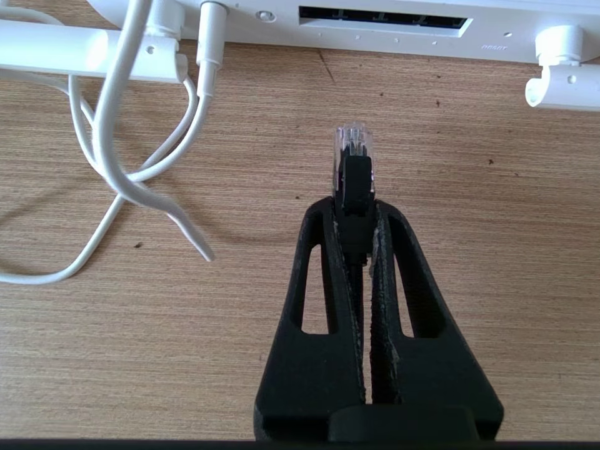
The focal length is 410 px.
depth from camera for the point at column 354, row 203
11.5cm.
How far away from the viewer does the point at column 14, row 409 sit?
15.3cm.
Report the depth value at the point at column 514, row 194.
15.3cm.
The point at column 203, row 262 is further than the point at column 380, row 222 by how much?
4.2cm.
What's the depth of the point at column 540, row 109 in this frame?
15.5cm.
Camera-to-point at column 468, row 125 range?
15.5cm.
Compute the norm of the vector from the point at column 468, row 125 to the point at column 380, row 222.
7.2cm.
